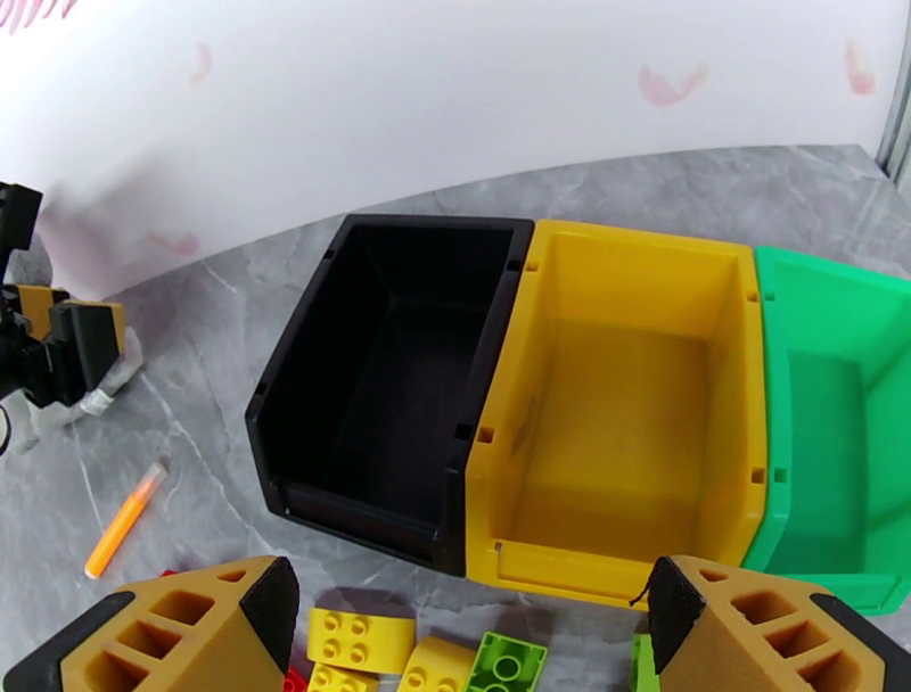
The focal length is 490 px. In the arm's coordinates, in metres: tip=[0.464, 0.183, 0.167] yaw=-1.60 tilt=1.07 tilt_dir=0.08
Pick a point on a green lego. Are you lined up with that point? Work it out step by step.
Green lego: pixel (507, 664)
Going straight down, the gripper lands at: (535, 610)
Gap right in the image: about -0.013 m
Gap up in the image: about -0.028 m
Image right, in the arm's axes = (cos(yaw), sin(yaw)) = (cos(-1.60), sin(-1.60)) = (-0.029, -1.000)
Image up, in the arm's axes = (-sin(yaw), cos(yaw)) = (1.000, -0.029)
Move = gap right * image right + gap up * image up = -0.013 * (-0.029, -1.000) + (-0.028) * (1.000, -0.029) = (-0.028, 0.014) m
New position = tip + move = (0.464, 0.183) + (-0.028, 0.014) = (0.436, 0.197) m
Length of the move = sqrt((-0.028)^2 + 0.014^2) = 0.031 m
Lined up (within 0.02 m)? 0.031 >= 0.02, so no
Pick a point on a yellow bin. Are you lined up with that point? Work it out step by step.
Yellow bin: pixel (618, 458)
Going straight down, the gripper lands at: (535, 610)
Gap right in the image: about 0.051 m
Gap up in the image: about 0.079 m
Image right, in the arm's axes = (cos(yaw), sin(yaw)) = (cos(-1.60), sin(-1.60)) = (-0.029, -1.000)
Image up, in the arm's axes = (-sin(yaw), cos(yaw)) = (1.000, -0.029)
Move = gap right * image right + gap up * image up = 0.051 * (-0.029, -1.000) + 0.079 * (1.000, -0.029) = (0.078, -0.053) m
New position = tip + move = (0.464, 0.183) + (0.078, -0.053) = (0.542, 0.130) m
Length of the move = sqrt(0.078^2 + (-0.053)^2) = 0.094 m
Lined up (within 0.02 m)? 0.094 >= 0.02, so no
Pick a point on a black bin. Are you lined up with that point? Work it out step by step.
Black bin: pixel (364, 406)
Going straight down, the gripper lands at: (535, 610)
Gap right in the image: about -0.100 m
Gap up in the image: about 0.128 m
Image right, in the arm's axes = (cos(yaw), sin(yaw)) = (cos(-1.60), sin(-1.60)) = (-0.029, -1.000)
Image up, in the arm's axes = (-sin(yaw), cos(yaw)) = (1.000, -0.029)
Move = gap right * image right + gap up * image up = -0.100 * (-0.029, -1.000) + 0.128 * (1.000, -0.029) = (0.131, 0.096) m
New position = tip + move = (0.464, 0.183) + (0.131, 0.096) = (0.595, 0.279) m
Length of the move = sqrt(0.131^2 + 0.096^2) = 0.162 m
Lined up (within 0.02 m)? 0.162 >= 0.02, so no
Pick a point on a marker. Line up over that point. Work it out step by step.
Marker: pixel (140, 495)
Going straight down, the gripper lands at: (535, 610)
Gap right in the image: about -0.291 m
Gap up in the image: about 0.061 m
Image right, in the arm's axes = (cos(yaw), sin(yaw)) = (cos(-1.60), sin(-1.60)) = (-0.029, -1.000)
Image up, in the arm's axes = (-sin(yaw), cos(yaw)) = (1.000, -0.029)
Move = gap right * image right + gap up * image up = -0.291 * (-0.029, -1.000) + 0.061 * (1.000, -0.029) = (0.069, 0.289) m
New position = tip + move = (0.464, 0.183) + (0.069, 0.289) = (0.533, 0.472) m
Length of the move = sqrt(0.069^2 + 0.289^2) = 0.297 m
Lined up already (within 0.02 m)? 0.297 >= 0.02, so no
